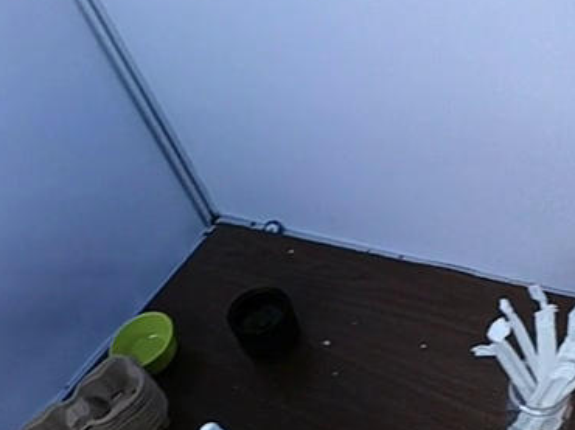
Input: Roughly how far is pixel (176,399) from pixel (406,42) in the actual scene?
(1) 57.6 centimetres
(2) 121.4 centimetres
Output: 1
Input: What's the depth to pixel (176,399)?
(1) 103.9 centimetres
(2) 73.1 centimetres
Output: 2
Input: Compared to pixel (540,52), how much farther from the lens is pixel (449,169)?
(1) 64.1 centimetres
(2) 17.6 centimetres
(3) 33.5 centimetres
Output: 2
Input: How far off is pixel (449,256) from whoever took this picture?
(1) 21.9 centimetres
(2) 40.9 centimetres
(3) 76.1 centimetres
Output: 3
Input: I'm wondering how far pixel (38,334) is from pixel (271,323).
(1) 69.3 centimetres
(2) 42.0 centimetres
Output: 2
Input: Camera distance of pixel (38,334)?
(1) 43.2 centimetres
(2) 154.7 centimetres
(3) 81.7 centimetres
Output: 3
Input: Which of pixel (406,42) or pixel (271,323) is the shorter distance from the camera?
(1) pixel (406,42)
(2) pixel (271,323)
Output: 1
